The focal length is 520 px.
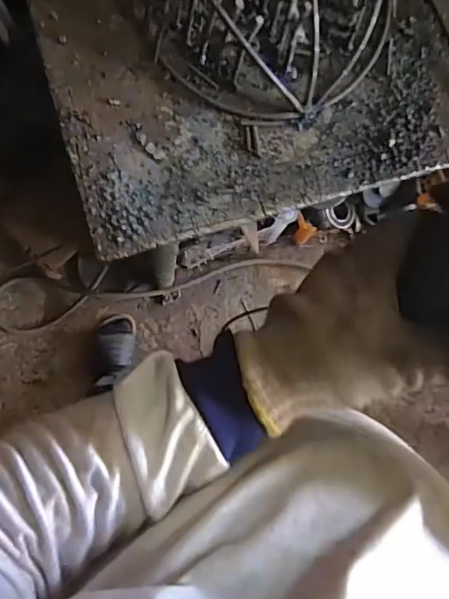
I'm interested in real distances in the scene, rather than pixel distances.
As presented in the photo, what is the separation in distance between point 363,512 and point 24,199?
129.5cm

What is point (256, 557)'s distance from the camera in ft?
0.888

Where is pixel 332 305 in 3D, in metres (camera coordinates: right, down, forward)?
(0.058, 0.002, 0.294)

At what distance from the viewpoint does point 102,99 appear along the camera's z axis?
42.1 cm

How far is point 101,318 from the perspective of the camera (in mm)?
1285

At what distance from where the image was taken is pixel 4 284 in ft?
4.156

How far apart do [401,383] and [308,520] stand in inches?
3.43

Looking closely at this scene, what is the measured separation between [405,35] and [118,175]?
0.284 metres

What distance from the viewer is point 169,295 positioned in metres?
1.301

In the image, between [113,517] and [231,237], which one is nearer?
[113,517]

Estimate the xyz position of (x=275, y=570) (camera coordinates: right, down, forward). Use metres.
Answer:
(0.024, 0.132, 0.266)

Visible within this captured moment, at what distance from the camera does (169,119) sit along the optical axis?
0.428 m

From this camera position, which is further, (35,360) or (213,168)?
(35,360)

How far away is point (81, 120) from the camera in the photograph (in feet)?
1.363

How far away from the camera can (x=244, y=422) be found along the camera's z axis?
0.300m

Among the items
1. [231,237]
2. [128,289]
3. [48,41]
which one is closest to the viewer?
[48,41]

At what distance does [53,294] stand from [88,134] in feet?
3.082

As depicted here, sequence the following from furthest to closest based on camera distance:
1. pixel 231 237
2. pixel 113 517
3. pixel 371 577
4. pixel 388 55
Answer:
pixel 231 237, pixel 388 55, pixel 113 517, pixel 371 577

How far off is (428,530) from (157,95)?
365mm

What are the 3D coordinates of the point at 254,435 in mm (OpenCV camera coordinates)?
(16, 77, 304)

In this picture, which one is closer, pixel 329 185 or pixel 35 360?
pixel 329 185

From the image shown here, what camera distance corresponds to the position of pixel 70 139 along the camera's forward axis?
0.413m

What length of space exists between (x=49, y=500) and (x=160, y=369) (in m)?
0.091
